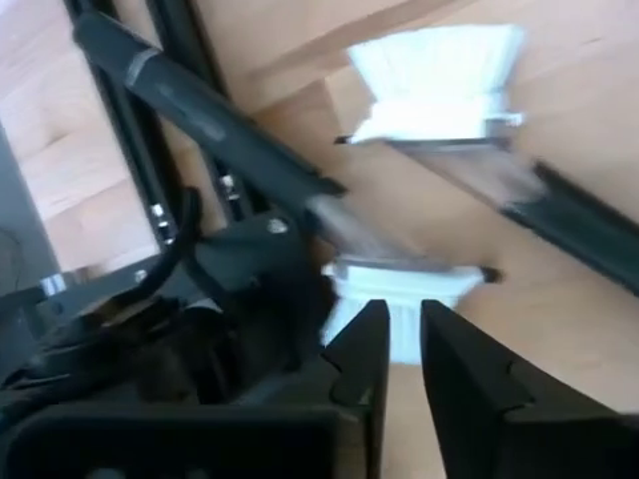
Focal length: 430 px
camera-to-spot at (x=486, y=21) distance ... 0.21 metres
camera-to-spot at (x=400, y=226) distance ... 0.24 metres
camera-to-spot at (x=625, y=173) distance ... 0.19 metres
